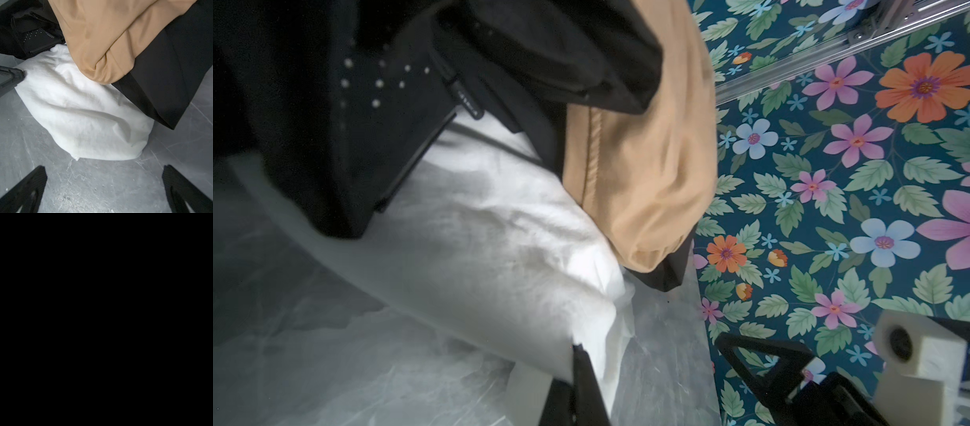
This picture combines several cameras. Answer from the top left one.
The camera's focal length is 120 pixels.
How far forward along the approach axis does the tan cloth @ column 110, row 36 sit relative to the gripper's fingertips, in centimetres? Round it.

9 centimetres.

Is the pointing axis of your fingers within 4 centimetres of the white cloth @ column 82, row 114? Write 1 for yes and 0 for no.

1

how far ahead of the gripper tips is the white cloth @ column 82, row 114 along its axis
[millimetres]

88 millimetres.

